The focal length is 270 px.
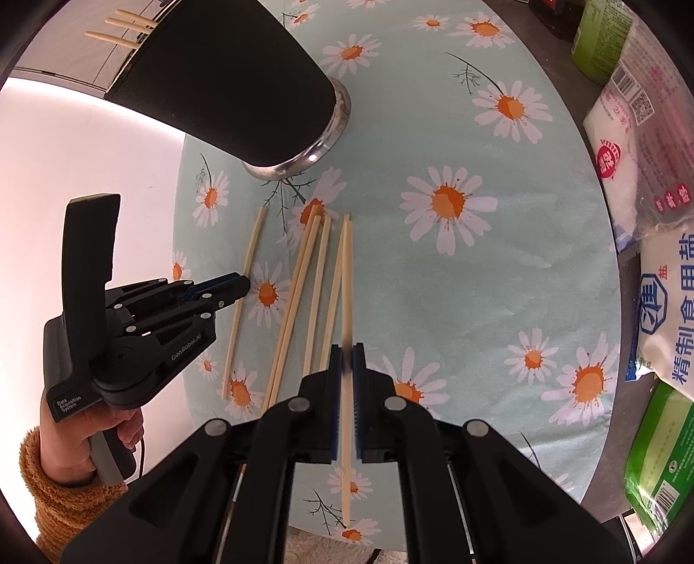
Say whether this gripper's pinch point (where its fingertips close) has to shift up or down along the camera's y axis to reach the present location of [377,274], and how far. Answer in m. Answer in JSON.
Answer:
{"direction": "up", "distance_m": 0.045}

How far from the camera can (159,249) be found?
1189 millimetres

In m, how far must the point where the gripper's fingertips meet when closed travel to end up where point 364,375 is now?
0.035

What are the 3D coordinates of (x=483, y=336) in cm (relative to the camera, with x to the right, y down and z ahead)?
(8.6, 3.0, 14.8)

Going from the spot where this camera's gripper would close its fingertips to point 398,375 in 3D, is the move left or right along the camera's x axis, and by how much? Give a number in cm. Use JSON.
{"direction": "right", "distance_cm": 3.5}

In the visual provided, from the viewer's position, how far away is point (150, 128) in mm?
1024

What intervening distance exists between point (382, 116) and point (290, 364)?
209mm

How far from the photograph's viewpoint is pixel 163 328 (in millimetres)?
133

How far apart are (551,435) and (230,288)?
26.7cm

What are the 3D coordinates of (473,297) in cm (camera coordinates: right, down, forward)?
(7.9, 0.6, 15.1)

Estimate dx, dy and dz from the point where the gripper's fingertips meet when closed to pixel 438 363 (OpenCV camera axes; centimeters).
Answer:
(5.9, 1.2, 3.0)

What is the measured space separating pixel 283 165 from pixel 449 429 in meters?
0.211

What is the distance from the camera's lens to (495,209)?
0.473 ft

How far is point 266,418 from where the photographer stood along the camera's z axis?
7.0cm

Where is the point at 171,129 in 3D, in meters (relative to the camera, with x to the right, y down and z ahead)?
(-1.074, -0.982, 1.167)

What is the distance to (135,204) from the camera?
1029 mm

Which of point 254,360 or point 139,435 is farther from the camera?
point 254,360

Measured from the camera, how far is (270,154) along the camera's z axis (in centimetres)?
18.3

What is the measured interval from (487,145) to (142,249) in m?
1.490

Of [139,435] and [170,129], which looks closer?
[139,435]

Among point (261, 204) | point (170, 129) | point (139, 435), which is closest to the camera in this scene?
point (139, 435)

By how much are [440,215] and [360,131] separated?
93 mm

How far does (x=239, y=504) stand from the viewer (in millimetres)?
40

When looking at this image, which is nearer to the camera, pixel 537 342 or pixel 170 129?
pixel 537 342

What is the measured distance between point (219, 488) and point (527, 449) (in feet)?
0.627

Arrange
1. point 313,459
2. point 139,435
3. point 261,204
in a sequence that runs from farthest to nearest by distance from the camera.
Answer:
point 261,204
point 139,435
point 313,459

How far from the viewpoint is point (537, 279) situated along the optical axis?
0.439 feet
